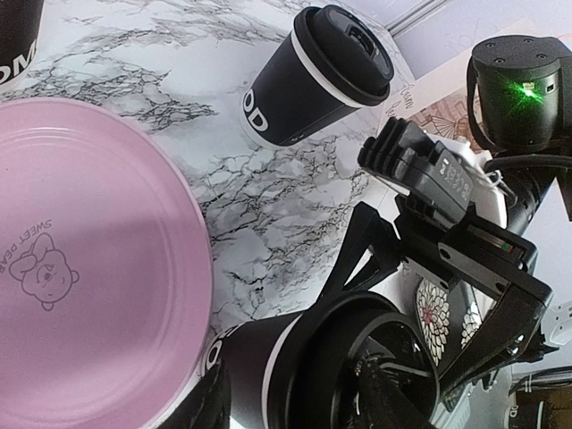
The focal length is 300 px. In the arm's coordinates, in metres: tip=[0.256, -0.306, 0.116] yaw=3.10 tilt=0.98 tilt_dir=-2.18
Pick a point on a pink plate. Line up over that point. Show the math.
Pink plate: pixel (105, 270)
Where the gripper would land: (294, 377)
Error right in the picture ≈ -0.057 m
Error up in the picture ≈ 0.045 m
Picture right, in the arm's axes = (cos(yaw), sin(yaw)) = (cos(3.10), sin(3.10)) = (-0.999, 0.042)
Picture up, in the arm's axes = (-sin(yaw), cos(yaw)) = (-0.042, -0.999)
Move = error right · picture right + error up · picture up = -0.057 · (-0.999, 0.042) + 0.045 · (-0.042, -0.999) = (0.055, -0.047) m
Goal = tip + move = (0.256, -0.306) + (0.055, -0.047) = (0.311, -0.353) m
Length of the move = √(0.055² + (-0.047)²) = 0.072 m
Lined up before moving (within 0.02 m)? 0.072 ≥ 0.02, so no
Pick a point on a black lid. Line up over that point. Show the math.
Black lid: pixel (340, 45)
Where the gripper would land: (294, 377)
Error right in the picture ≈ 0.031 m
Error up in the picture ≈ 0.173 m
Picture right, in the arm's axes = (cos(yaw), sin(yaw)) = (cos(3.10), sin(3.10)) = (-0.999, 0.042)
Picture up, in the arm's axes = (-sin(yaw), cos(yaw)) = (-0.042, -0.999)
Move = error right · picture right + error up · picture up = 0.031 · (-0.999, 0.042) + 0.173 · (-0.042, -0.999) = (-0.038, -0.172) m
Goal = tip + move = (0.256, -0.306) + (-0.038, -0.172) = (0.218, -0.478) m
Length of the move = √((-0.038)² + (-0.172)²) = 0.176 m
Lined up before moving (within 0.02 m)? 0.176 ≥ 0.02, so no
